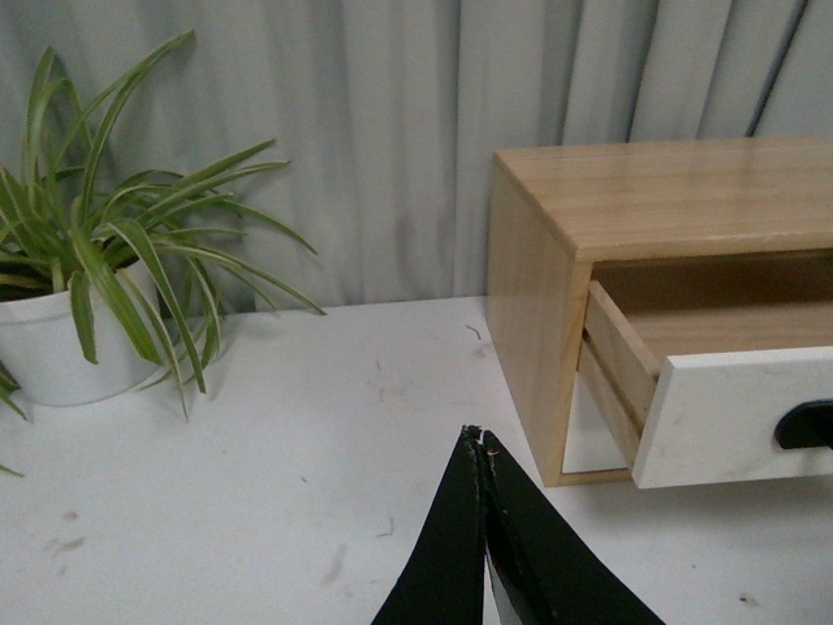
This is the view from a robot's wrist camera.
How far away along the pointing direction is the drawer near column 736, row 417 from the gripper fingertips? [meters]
about 0.110 m
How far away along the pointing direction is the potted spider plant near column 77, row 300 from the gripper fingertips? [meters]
about 0.278 m
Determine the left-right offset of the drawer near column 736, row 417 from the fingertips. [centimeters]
right by 14.2 cm
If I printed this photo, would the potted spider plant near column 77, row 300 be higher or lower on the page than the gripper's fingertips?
higher
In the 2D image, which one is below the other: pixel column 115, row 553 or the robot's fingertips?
pixel column 115, row 553
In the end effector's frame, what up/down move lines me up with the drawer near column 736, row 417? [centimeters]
down by 9.2 cm
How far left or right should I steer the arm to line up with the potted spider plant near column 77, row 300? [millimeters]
left by 272 mm
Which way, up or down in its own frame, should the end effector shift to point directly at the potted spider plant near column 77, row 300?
down
